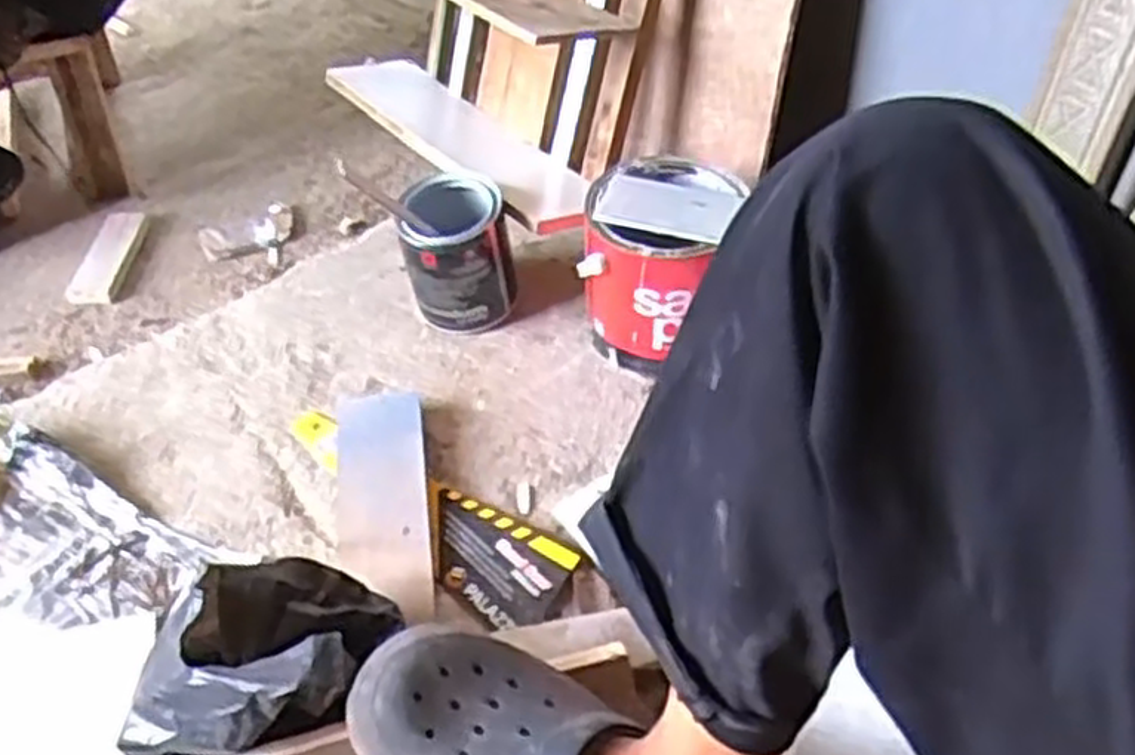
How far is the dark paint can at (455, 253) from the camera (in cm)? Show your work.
Endpoints: (455, 175), (455, 332)
True size ≈ 16.1 cm
Size in pixels = 332 - 175 = 157 px
Focal length ≈ 1060 px
Depth = focal length * true size / size in pixels = 1060 * 16.1 / 157 = 108.7 cm
